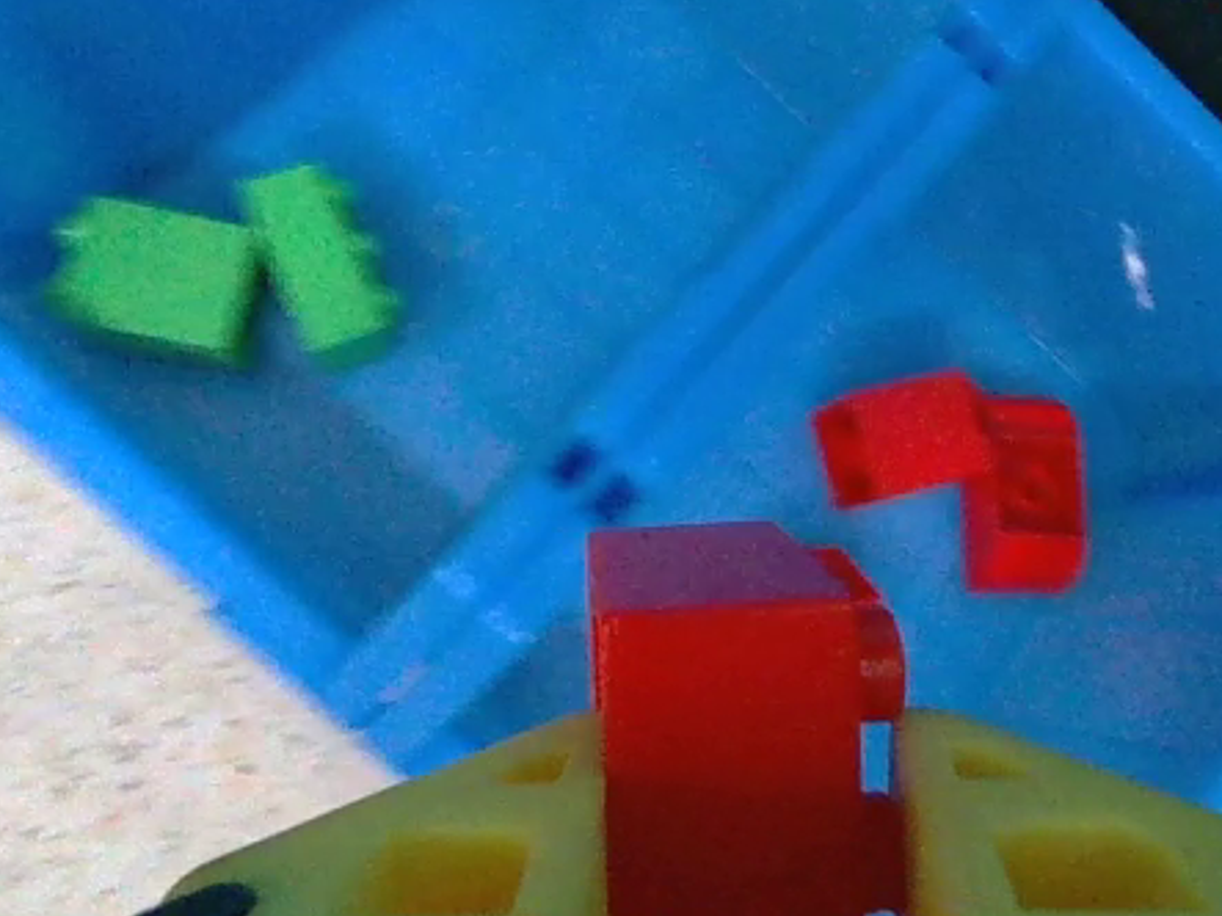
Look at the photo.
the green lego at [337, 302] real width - 0.026 m.
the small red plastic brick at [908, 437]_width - 0.031 m.
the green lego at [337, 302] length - 0.052 m.
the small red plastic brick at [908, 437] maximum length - 0.047 m.
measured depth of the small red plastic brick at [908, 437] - 0.309 m.
